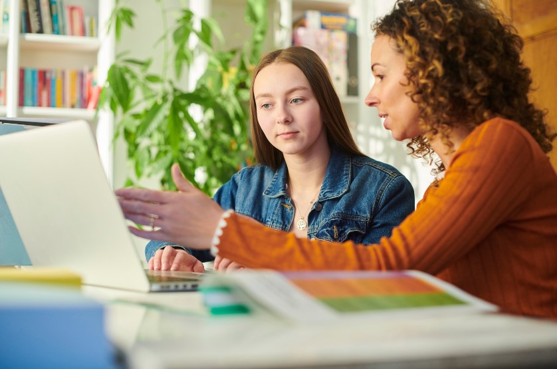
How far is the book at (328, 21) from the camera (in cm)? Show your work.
Endpoints: (293, 23), (356, 30)
Real span: about 36.6 cm
Span in the image = sqrt((356 - 293)^2 + (30 - 23)^2) = 63 px
Focal length: about 610 px
Distance = focal length * real span / span in the image = 610 * 36.6 / 63 = 354.4 cm
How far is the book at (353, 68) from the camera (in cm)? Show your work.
Endpoints: (352, 32), (353, 96)
Real span: about 36.8 cm
Span in the image = sqrt((353 - 352)^2 + (96 - 32)^2) = 64 px
Distance = focal length * real span / span in the image = 610 * 36.8 / 64 = 350.8 cm
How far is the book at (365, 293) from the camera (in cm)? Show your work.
Endpoints: (201, 300), (491, 304)
Real span: about 29.3 cm
Span in the image = sqrt((491 - 201)^2 + (304 - 300)^2) = 290 px
Distance = focal length * real span / span in the image = 610 * 29.3 / 290 = 61.6 cm
